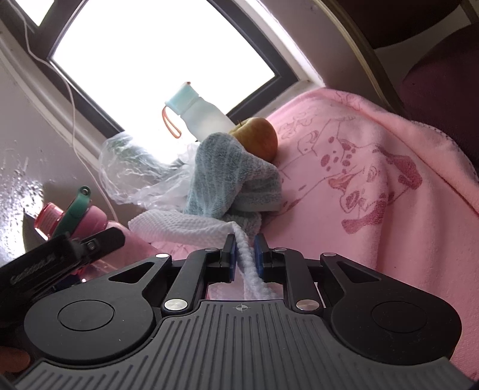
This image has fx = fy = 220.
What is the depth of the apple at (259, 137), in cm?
29.5
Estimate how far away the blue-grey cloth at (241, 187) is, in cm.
21.0
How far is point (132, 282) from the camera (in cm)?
7.1
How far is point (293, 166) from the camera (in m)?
0.26
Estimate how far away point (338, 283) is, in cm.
6.6
